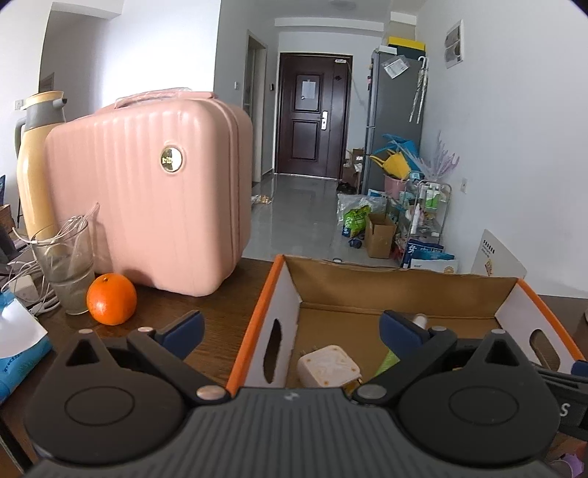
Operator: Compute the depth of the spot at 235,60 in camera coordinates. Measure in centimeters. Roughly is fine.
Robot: 244 cm
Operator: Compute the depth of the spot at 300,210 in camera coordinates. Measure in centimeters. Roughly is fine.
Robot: 308 cm
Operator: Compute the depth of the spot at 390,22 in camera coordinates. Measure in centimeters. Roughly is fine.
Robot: 243 cm
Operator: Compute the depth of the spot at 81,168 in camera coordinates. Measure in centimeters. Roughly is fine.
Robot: 26 cm
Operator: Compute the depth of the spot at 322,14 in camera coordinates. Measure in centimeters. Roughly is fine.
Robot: 297 cm
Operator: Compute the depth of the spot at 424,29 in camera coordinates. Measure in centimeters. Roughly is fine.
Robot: 201 cm
